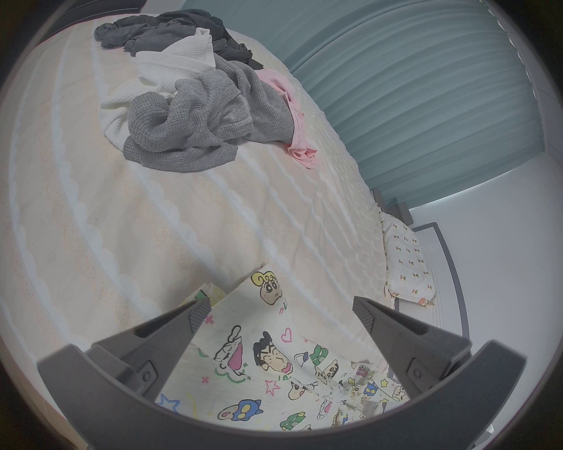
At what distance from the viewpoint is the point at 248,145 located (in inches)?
9.83

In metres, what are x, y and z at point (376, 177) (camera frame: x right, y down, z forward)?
(0.932, -0.461, 1.284)

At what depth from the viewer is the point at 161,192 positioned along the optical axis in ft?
0.44

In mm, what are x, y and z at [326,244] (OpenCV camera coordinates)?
(101, 43, 327)

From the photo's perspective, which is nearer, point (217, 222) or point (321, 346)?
point (217, 222)

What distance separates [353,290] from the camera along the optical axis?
1.210 feet

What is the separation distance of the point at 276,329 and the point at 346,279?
25.8 centimetres

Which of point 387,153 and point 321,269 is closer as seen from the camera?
point 321,269

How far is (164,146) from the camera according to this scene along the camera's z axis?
0.383 ft

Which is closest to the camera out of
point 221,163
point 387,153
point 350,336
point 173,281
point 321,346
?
point 173,281

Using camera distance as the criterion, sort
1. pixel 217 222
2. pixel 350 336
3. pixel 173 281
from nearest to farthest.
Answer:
pixel 173 281
pixel 217 222
pixel 350 336

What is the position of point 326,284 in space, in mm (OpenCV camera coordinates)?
(93, 120, 288)

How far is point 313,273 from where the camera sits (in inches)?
10.50

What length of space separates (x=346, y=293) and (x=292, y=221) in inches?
9.34

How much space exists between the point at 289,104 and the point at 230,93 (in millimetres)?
152

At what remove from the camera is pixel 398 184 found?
1245 mm

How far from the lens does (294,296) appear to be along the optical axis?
0.22 m

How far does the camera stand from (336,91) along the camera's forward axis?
0.90 metres

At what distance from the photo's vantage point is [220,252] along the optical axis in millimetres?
162

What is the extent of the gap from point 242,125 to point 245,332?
26.2 cm

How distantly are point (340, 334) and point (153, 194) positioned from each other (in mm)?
405

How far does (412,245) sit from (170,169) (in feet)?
4.29

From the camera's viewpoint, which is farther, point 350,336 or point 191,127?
point 350,336
